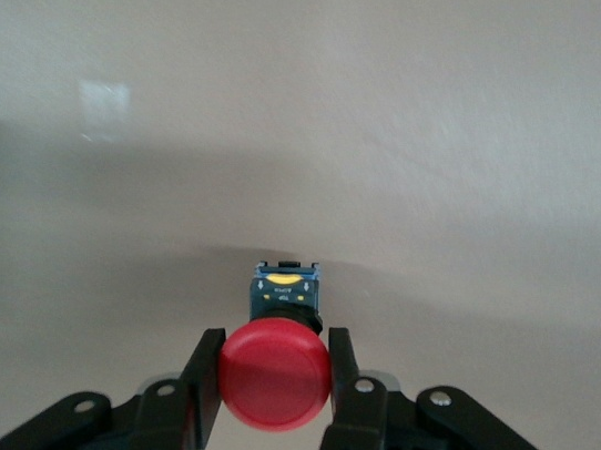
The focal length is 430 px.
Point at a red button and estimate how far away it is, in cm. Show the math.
Pixel: (274, 362)
Endpoints: (274, 318), (274, 430)
Size in pixels = 430 − 318 = 112 px
Real size ≈ 3.7 cm
Depth = focal length × real size / size in pixels = 430 × 3.7 / 112 = 14.2 cm
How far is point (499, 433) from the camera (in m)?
0.095
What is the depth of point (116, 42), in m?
0.222
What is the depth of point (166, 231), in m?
0.232
